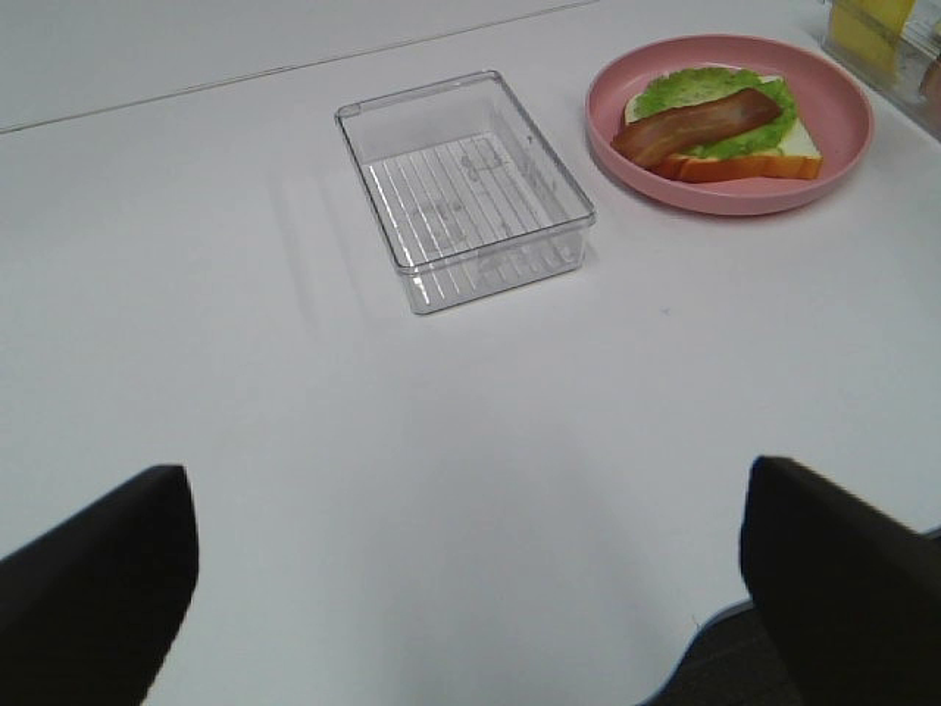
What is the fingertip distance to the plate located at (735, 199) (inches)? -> 17.1
